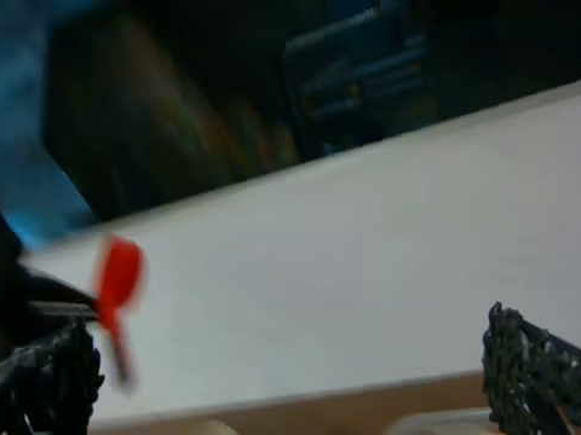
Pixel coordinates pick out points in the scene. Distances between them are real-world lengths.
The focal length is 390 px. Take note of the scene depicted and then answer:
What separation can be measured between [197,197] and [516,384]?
0.70m

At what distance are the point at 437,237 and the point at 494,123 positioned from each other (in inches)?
7.21

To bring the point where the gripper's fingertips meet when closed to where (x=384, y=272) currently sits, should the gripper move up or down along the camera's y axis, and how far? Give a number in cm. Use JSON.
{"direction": "down", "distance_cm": 5.2}

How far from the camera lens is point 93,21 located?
79.9 centimetres

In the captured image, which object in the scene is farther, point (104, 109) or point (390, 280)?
point (104, 109)

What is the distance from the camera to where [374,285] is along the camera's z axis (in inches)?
24.54

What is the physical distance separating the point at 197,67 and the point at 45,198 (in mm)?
458

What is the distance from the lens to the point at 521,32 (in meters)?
0.60

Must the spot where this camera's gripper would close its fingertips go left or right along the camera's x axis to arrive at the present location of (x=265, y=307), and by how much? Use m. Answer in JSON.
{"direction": "left", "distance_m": 0.040}

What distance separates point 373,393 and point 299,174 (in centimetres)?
36.6

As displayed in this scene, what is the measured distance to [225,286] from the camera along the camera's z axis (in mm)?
685

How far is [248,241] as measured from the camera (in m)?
0.67

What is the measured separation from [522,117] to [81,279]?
0.82m

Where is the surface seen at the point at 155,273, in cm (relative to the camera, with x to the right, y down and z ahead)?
(-24.9, 10.4, 71.9)

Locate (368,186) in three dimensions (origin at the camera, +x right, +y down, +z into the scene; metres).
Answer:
(0.122, -0.048, 0.619)

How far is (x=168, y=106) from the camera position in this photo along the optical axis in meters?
0.77

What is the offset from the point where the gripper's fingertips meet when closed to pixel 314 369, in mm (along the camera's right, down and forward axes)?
(42, 219, 561)

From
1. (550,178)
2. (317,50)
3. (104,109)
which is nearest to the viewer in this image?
(550,178)

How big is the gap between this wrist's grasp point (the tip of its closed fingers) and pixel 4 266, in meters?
0.26

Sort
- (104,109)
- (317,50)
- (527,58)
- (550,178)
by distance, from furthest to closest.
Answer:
(104,109) → (317,50) → (527,58) → (550,178)

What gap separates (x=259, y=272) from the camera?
26.32 inches

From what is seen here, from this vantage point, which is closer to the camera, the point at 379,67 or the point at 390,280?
the point at 390,280

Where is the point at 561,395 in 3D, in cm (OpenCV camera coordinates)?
(4.6, 3.0, 6.7)

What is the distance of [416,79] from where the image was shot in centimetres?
64.2

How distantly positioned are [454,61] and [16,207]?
953 mm

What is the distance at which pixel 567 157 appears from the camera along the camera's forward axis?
0.55 m
